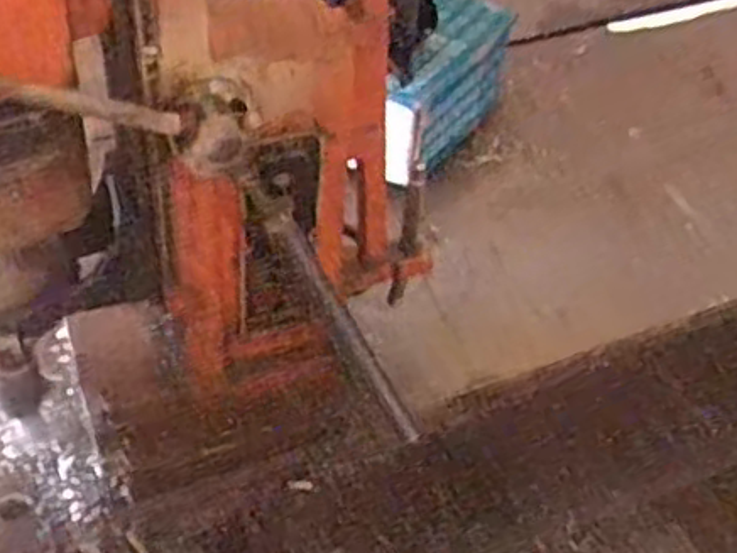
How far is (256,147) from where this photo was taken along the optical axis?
2.077ft

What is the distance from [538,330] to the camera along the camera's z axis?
3.299 ft

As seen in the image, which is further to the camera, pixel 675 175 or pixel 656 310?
pixel 675 175

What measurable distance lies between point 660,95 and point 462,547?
62.2 centimetres

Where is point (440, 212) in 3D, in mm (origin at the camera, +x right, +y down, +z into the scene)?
(74, -65, 1041)

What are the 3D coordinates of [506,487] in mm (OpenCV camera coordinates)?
(169, 261, 1217)

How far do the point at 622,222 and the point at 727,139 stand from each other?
23.1 cm

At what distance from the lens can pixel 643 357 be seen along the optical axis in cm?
104.3

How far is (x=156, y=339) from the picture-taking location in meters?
0.797

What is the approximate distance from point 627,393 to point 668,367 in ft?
0.214

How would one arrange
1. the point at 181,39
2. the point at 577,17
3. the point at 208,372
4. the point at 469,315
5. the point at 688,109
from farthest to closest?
the point at 577,17
the point at 688,109
the point at 469,315
the point at 208,372
the point at 181,39

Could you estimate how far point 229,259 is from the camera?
72.6cm

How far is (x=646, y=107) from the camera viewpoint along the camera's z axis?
124.4cm

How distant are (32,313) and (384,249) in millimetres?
295

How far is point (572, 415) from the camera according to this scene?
3.732 ft

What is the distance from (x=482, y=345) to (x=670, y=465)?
285mm

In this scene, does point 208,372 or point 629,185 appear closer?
point 208,372

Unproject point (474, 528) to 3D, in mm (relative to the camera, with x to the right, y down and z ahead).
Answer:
(133, 319, 1242)

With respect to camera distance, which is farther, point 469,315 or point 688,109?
point 688,109

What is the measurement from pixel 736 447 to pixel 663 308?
168 millimetres

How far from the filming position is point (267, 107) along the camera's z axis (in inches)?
25.31

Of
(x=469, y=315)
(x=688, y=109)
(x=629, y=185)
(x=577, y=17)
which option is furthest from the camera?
(x=577, y=17)

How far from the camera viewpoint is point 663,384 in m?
1.042
